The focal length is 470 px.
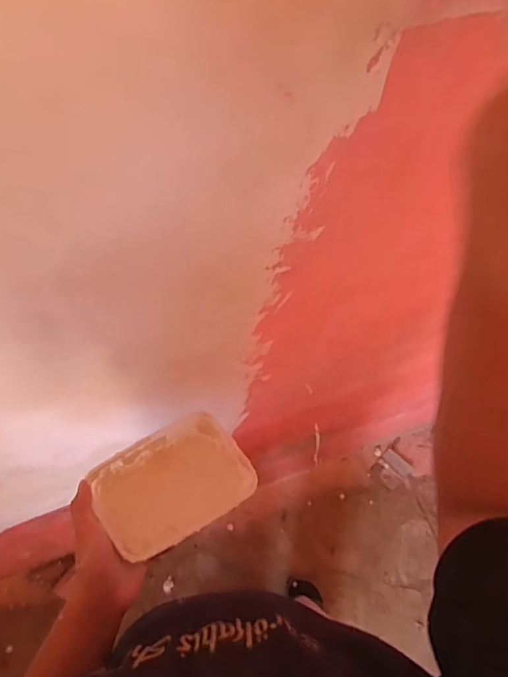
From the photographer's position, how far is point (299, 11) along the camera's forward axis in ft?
1.036

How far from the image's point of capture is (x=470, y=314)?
0.361m

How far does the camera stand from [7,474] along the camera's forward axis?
726 mm

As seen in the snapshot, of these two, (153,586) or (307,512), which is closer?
(153,586)

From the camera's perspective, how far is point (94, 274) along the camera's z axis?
1.385 ft

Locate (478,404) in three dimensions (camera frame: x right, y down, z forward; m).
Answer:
(0.172, 0.052, 0.377)

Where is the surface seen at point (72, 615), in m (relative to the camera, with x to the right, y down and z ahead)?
(-0.179, 0.273, 0.436)

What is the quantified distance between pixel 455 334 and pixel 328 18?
231 millimetres

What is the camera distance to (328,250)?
55.1 cm

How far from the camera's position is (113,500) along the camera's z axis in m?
0.526

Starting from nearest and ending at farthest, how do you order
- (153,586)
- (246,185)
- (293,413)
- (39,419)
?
1. (246,185)
2. (39,419)
3. (293,413)
4. (153,586)

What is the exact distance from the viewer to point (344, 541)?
1.476 metres

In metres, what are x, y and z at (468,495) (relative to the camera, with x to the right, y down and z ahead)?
(0.170, 0.126, 0.381)

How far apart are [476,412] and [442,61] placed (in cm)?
26.7

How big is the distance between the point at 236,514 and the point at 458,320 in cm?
127.6

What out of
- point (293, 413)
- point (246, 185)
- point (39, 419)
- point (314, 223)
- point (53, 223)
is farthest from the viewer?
point (293, 413)

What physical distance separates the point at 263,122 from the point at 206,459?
363 mm

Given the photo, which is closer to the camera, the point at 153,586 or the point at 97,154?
the point at 97,154

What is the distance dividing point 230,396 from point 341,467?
2.953 ft

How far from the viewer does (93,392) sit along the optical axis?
61.4 centimetres

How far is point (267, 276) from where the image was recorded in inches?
21.57

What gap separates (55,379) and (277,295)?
0.290 m

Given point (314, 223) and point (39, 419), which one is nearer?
point (314, 223)
